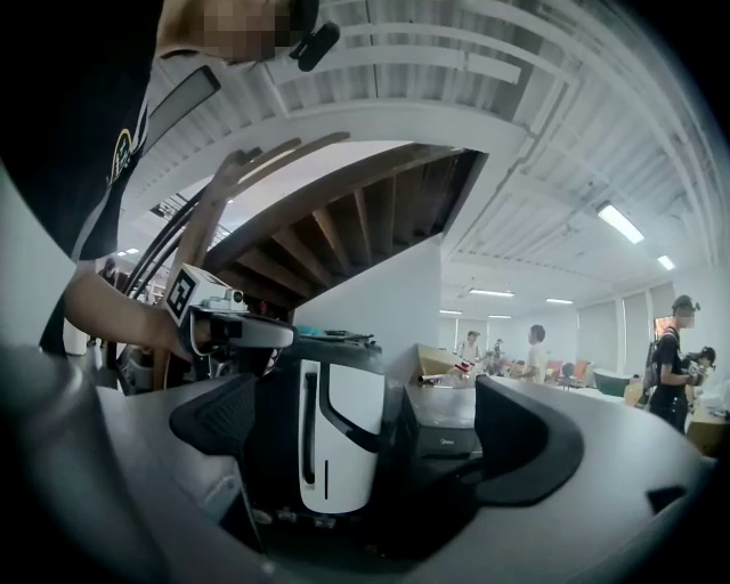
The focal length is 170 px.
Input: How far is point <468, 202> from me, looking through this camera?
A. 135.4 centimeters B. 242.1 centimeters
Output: A
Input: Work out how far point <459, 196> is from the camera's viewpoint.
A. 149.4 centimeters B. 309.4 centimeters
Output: A
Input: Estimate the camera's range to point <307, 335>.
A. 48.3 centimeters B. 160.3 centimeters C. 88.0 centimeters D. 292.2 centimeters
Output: C
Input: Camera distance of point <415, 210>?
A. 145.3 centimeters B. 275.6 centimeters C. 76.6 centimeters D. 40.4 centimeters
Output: A
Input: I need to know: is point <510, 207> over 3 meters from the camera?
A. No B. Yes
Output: A
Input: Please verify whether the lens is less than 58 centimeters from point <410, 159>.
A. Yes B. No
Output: B
